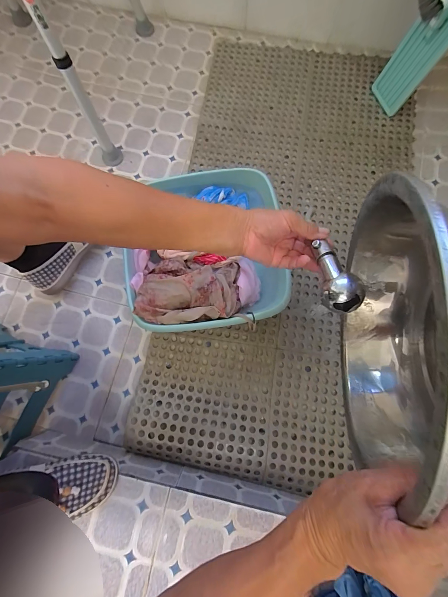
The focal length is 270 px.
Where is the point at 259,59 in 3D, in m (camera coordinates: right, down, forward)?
(0.105, -0.713, 0.800)

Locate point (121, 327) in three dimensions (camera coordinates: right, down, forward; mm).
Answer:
(-237, 67, 622)

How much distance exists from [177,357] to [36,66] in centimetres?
98.3

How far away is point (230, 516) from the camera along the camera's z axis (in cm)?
44.8

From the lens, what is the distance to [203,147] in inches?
28.82

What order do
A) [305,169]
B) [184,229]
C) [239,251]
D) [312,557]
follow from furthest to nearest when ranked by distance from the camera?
[305,169] → [239,251] → [184,229] → [312,557]

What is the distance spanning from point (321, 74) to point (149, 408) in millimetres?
1017

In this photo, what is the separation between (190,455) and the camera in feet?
1.749

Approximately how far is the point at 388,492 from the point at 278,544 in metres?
0.107

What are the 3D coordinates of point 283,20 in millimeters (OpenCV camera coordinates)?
(260, -1220, 1173)

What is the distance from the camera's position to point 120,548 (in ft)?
1.452

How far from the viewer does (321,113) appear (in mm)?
755

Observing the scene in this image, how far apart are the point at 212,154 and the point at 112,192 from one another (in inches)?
21.47

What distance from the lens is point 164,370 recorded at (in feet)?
1.940

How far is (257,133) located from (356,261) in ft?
1.764

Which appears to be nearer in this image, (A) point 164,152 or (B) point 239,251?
(B) point 239,251

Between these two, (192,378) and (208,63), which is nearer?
(192,378)

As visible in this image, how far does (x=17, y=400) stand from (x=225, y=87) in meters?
0.980

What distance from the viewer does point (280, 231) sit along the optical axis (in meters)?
0.348

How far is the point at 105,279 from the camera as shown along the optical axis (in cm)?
65.7

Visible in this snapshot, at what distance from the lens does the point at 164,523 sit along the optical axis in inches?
17.56

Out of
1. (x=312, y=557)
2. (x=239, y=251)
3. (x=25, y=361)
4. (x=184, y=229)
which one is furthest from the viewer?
(x=25, y=361)

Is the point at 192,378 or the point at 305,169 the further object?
the point at 305,169
